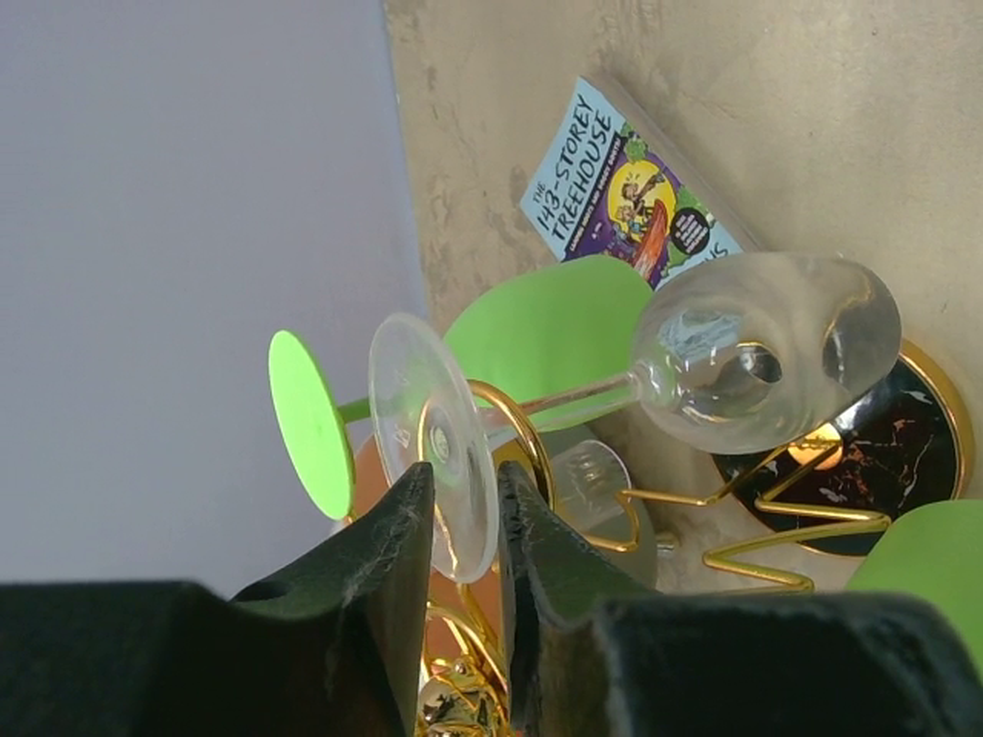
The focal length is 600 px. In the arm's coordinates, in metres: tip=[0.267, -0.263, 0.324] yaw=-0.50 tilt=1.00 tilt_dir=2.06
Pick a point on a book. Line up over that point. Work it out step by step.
Book: pixel (612, 191)
Spot straight below the gripper: (467, 473)
Offset right in the picture ≈ -0.204 m, after correcting for the viewing angle (in raw pixels, the point is right of the landing spot)
Offset up in the picture ≈ 0.049 m
Picture right, in the arm's axes = (cos(yaw), sin(yaw)) = (cos(-0.50), sin(-0.50)) = (0.878, -0.479)
Picture up, in the arm's axes = (-sin(yaw), cos(yaw)) = (0.479, 0.878)
Move = offset right · picture right + offset up · picture up = -0.204 · (0.878, -0.479) + 0.049 · (0.479, 0.878) = (-0.156, 0.141) m
Goal = tip + move = (0.267, -0.263) + (-0.156, 0.141) = (0.111, -0.122) m
Length of the move = √((-0.156)² + 0.141²) = 0.210 m
Lined up before the move (within 0.02 m)? 0.210 ≥ 0.02, so no
